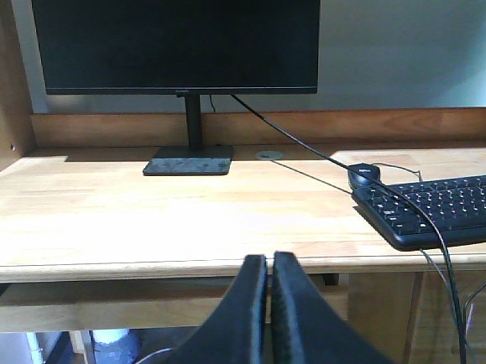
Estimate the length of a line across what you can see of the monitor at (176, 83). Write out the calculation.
Real span ≈ 53.4 cm
Endpoints: (44, 83), (316, 83)
Span in the image = 316 - 44 = 272 px
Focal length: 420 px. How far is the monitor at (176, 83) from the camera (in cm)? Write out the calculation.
Depth = focal length * real span / span in the image = 420 * 53.4 / 272 = 82.5 cm
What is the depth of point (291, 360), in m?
0.070
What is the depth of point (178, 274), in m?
0.547
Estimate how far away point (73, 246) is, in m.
0.581
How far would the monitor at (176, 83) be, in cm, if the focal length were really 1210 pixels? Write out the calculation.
Depth = focal length * real span / span in the image = 1210 * 53.4 / 272 = 237.6 cm
